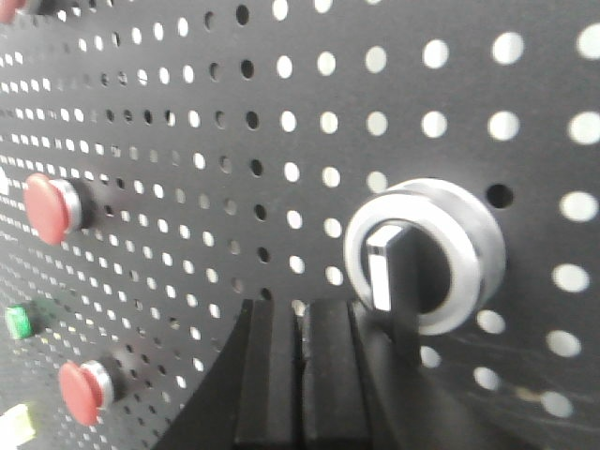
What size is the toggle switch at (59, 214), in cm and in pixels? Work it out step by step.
True span ≈ 3.4 cm
Edge pixels: (59, 179), (59, 243)
Apparent span = 243 − 179 = 64 px
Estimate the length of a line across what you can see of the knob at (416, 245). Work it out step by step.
True span ≈ 3.6 cm
Edge pixels: (373, 197), (475, 311)
Apparent span = √((475 − 373)² + (311 − 197)²) = 153 px
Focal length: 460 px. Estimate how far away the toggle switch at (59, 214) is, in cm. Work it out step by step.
Distance = focal length × true span ÷ apparent span = 460 × 3.4 ÷ 64 = 24.4 cm
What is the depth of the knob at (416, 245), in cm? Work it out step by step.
Distance = focal length × true span ÷ apparent span = 460 × 3.6 ÷ 153 = 10.8 cm
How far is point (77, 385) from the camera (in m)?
0.27
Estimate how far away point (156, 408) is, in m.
0.27
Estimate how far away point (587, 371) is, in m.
0.11
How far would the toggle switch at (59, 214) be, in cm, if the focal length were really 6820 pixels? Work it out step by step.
Distance = focal length × true span ÷ apparent span = 6820 × 3.4 ÷ 64 = 362.3 cm
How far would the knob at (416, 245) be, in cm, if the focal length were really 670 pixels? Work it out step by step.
Distance = focal length × true span ÷ apparent span = 670 × 3.6 ÷ 153 = 15.8 cm
